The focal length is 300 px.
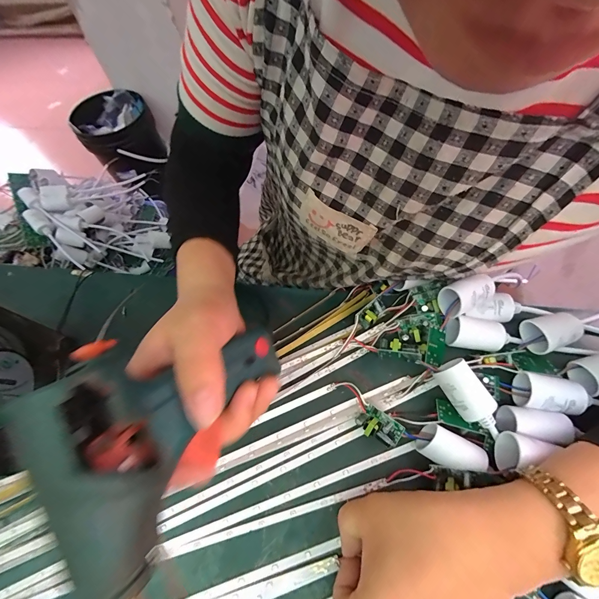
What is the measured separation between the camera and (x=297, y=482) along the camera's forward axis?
0.794ft

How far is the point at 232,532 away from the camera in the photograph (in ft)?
0.75

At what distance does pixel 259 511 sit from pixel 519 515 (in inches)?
6.82

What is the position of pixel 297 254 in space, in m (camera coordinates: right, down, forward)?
(-0.003, -0.057, 0.376)

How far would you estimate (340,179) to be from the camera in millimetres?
211

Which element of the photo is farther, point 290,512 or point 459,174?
point 290,512

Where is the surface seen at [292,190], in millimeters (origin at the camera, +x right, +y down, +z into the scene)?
(-6, -84, 231)

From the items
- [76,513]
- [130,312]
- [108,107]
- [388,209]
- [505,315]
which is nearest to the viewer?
[76,513]

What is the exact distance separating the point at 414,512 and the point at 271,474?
0.369 feet

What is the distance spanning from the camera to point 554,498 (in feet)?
0.54

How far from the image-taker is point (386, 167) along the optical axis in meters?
0.19

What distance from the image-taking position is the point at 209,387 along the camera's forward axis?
0.15 meters

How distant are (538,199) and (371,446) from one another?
8.29 inches

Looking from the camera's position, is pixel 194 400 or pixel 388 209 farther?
pixel 388 209

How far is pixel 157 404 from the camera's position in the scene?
141 millimetres

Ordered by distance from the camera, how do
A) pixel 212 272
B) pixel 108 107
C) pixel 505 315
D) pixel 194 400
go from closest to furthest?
pixel 194 400
pixel 212 272
pixel 505 315
pixel 108 107

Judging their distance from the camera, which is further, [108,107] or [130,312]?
[108,107]

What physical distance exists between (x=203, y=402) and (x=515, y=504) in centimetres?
18.3

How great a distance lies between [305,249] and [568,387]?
0.26 m

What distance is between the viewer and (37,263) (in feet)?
1.71

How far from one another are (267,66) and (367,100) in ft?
0.27

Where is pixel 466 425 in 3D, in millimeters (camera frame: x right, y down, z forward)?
(132, 100, 236)

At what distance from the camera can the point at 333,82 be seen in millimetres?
167
